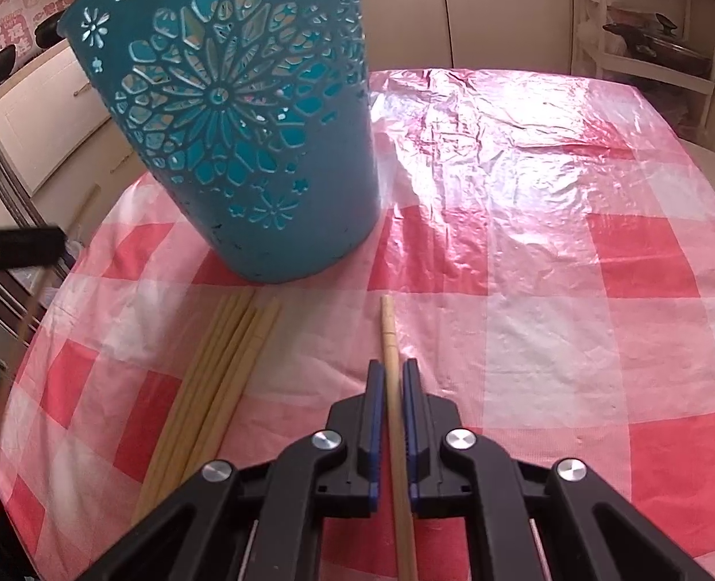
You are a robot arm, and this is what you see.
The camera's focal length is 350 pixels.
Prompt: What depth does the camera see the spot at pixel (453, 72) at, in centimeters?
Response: 30.3 cm

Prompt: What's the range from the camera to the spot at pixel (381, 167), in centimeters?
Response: 22.0 cm

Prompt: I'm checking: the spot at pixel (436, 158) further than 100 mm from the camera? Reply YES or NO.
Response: YES

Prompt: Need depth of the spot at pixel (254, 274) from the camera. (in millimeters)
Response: 177 mm

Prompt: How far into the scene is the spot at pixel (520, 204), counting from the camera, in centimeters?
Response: 17.3 cm

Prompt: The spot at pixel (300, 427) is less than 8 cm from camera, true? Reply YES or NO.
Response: NO

